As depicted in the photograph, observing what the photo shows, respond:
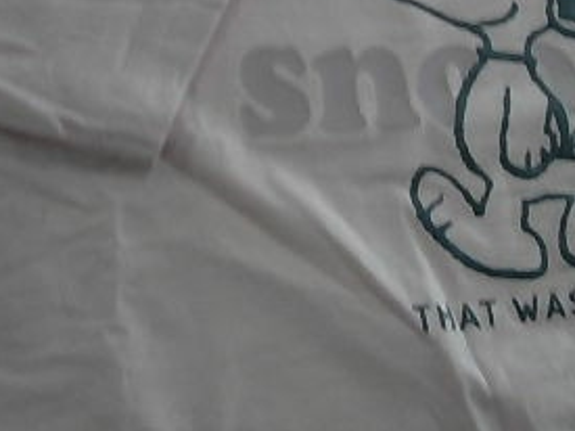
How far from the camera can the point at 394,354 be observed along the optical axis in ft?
1.03

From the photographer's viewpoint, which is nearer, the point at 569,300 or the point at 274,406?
the point at 274,406

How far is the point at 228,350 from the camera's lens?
30.2cm

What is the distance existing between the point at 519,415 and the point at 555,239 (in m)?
0.06

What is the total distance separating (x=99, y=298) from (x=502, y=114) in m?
0.15

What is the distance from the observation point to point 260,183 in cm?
30.9

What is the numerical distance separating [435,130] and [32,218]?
0.13 m

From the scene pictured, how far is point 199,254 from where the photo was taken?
0.994 ft

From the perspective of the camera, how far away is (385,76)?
1.067 ft

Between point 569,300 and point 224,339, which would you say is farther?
point 569,300

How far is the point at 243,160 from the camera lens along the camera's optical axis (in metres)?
0.31

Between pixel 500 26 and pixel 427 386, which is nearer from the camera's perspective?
pixel 427 386

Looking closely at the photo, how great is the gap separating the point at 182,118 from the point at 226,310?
61 millimetres

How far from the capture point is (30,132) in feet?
0.98

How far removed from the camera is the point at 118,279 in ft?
0.97

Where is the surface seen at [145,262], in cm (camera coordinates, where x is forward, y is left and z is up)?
(29.9, 4.2, -1.4)

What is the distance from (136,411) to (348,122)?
0.11 meters

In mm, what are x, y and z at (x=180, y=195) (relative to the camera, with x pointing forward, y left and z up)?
(305, 33, 6)

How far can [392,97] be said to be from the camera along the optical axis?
0.33 m

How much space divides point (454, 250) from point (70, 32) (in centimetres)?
14.2

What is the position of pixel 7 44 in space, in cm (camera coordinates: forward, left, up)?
(29.9, 8.4, 5.2)
